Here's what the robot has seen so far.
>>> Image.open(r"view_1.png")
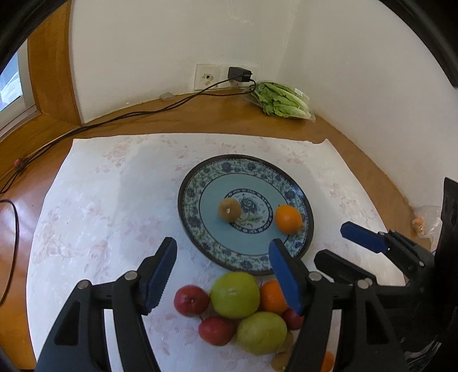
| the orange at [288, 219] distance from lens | 19.4 centimeters. |
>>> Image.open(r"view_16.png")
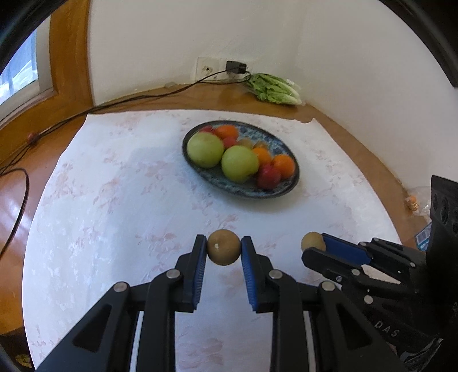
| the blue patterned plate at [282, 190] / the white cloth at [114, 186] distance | 21.1 centimeters. |
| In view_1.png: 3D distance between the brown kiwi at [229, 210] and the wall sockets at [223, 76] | 48.9 centimeters. |
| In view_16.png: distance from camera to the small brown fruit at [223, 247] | 11.1 centimeters. |
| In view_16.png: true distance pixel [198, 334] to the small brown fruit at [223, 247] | 8.7 centimeters. |
